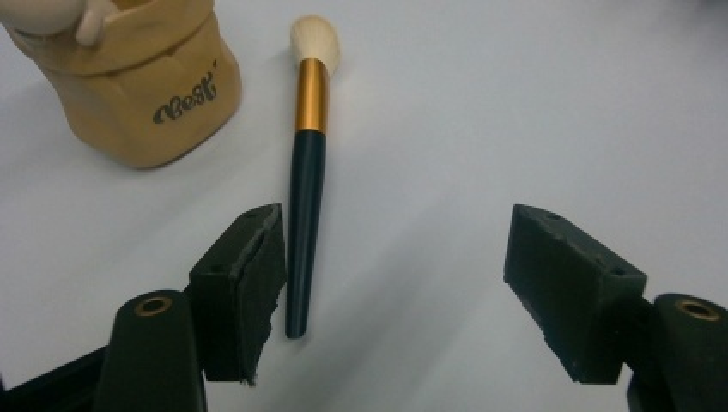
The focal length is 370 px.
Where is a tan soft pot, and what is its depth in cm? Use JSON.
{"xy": [148, 86], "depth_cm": 15.3}
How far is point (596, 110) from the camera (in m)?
0.23
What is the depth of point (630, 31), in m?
0.27
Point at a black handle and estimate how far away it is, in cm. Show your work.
Position in the image: (309, 145)
Edges: (295, 337), (311, 130)
Size in the image = √((311 − 295)² + (337 − 130)²) = 208 px
Actual size ≈ 9.9 cm
Distance = focal length × actual size ÷ size in the image = 370 × 9.9 ÷ 208 = 17.6 cm
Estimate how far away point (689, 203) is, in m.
0.20
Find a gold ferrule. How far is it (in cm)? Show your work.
Position in the image: (311, 112)
Edges: (297, 94), (326, 96)
Size in the image = √((326 − 297)² + (96 − 94)²) = 29 px
Actual size ≈ 1.6 cm
Distance = focal length × actual size ÷ size in the image = 370 × 1.6 ÷ 29 = 20.4 cm
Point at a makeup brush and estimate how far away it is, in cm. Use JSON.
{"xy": [315, 42], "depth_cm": 21.2}
